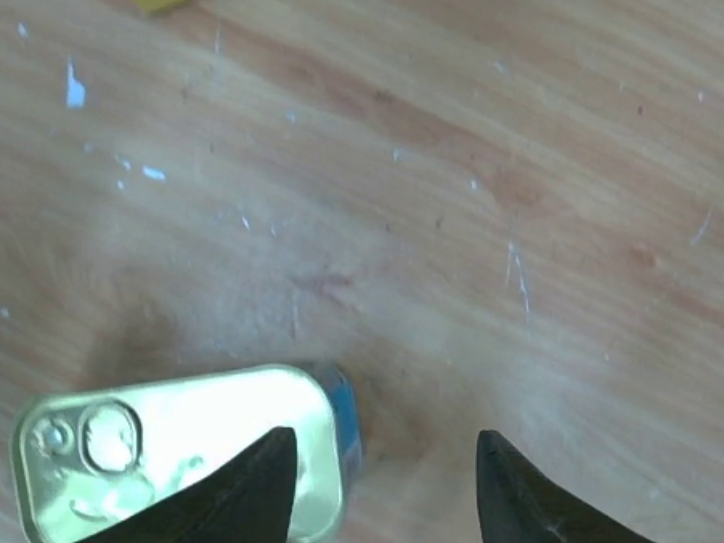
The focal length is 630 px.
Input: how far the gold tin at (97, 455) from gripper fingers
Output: 9.5 cm
